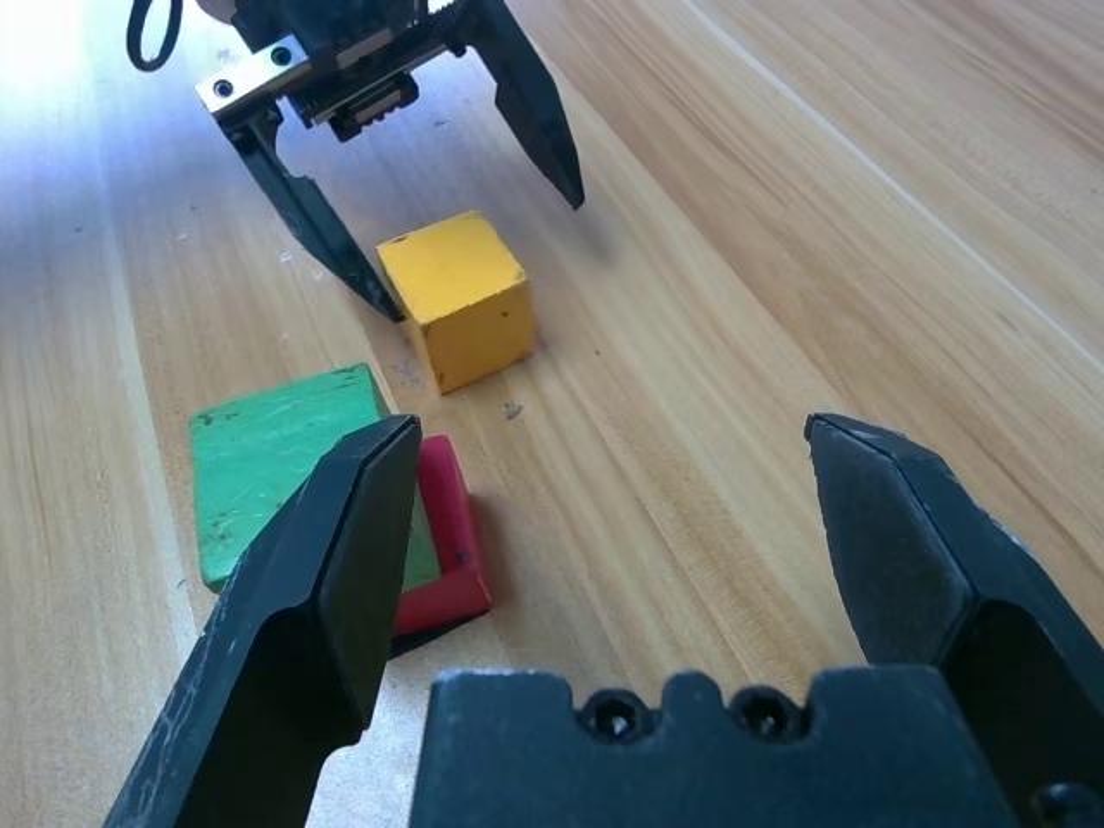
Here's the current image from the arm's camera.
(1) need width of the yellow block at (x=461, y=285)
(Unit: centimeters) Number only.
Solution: 4.0
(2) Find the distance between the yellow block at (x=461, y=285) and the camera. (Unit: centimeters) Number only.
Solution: 22.0
